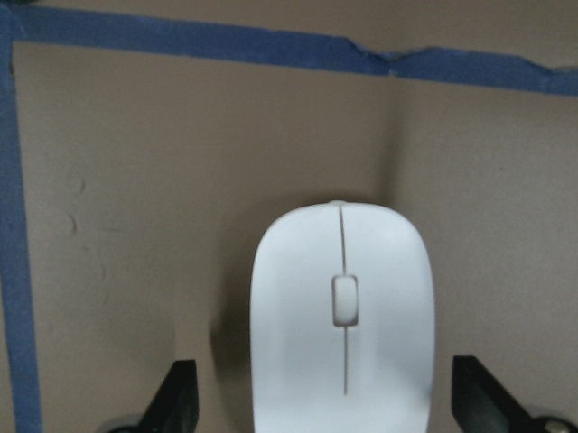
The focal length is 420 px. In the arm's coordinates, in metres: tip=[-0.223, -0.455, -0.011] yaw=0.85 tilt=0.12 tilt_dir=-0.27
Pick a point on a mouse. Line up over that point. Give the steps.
Mouse: at (341, 315)
Where the gripper would land: (322, 368)
Gap right in the picture ≈ 0.003 m
Gap up in the picture ≈ 0.035 m
Picture right, in the arm's axes = (cos(yaw), sin(yaw)) = (cos(0.85), sin(0.85)) = (0.660, 0.751)
Picture up, in the arm's axes = (-sin(yaw), cos(yaw)) = (-0.751, 0.660)
Move = gap right · picture right + gap up · picture up = 0.003 · (0.660, 0.751) + 0.035 · (-0.751, 0.660) = (-0.024, 0.025) m
New position = tip + move = (-0.223, -0.455) + (-0.024, 0.025) = (-0.247, -0.430) m
Length of the move = √((-0.024)² + 0.025²) = 0.035 m
Already lined up (within 0.02 m)? 0.035 ≥ 0.02, so no
